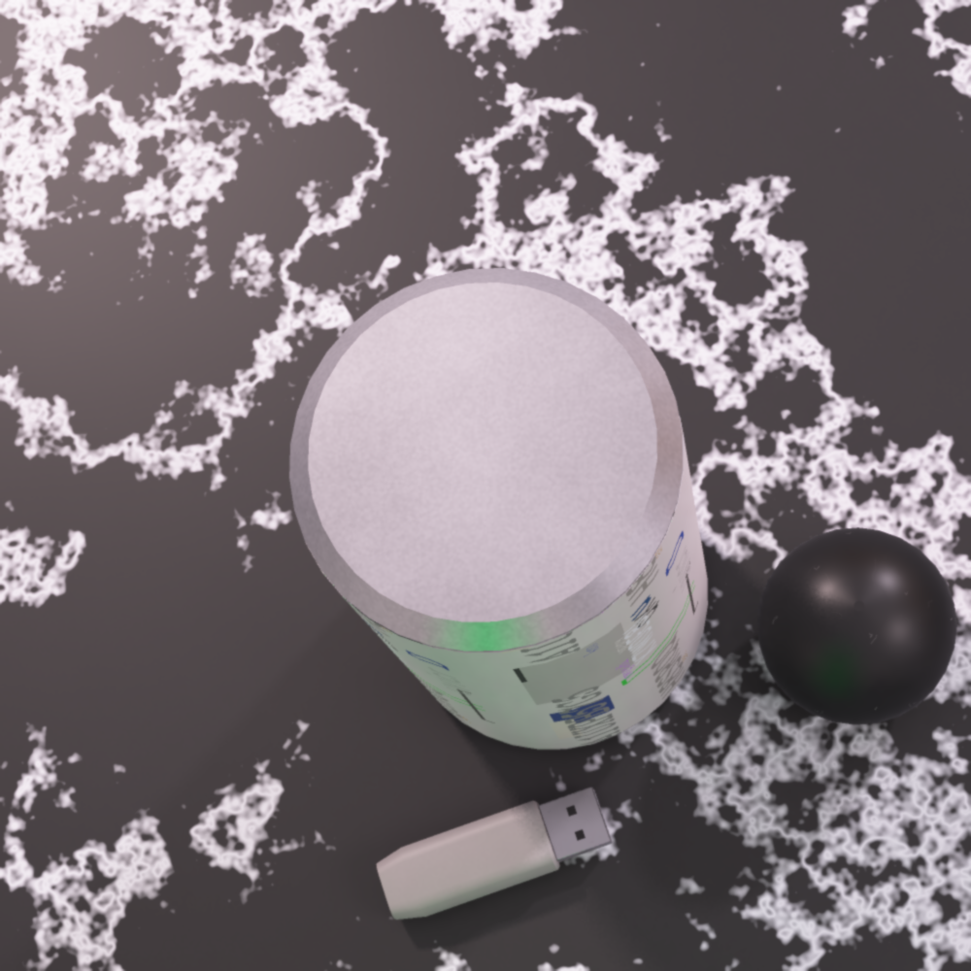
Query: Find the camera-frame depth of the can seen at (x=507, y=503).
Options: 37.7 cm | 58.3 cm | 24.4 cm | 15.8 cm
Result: 37.7 cm
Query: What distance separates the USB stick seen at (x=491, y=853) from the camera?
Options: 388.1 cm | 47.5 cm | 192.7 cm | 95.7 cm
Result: 47.5 cm
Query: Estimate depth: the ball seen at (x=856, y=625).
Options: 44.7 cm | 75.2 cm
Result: 44.7 cm
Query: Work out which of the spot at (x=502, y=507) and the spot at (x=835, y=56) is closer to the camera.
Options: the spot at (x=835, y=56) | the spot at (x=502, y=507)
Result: the spot at (x=502, y=507)
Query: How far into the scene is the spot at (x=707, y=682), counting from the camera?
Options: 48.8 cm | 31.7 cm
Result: 48.8 cm
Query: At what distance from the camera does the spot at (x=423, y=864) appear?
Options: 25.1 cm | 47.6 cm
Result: 47.6 cm
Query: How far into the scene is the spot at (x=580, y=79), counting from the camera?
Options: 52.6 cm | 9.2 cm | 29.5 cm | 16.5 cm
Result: 52.6 cm
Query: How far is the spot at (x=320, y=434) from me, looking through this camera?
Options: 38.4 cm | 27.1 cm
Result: 38.4 cm
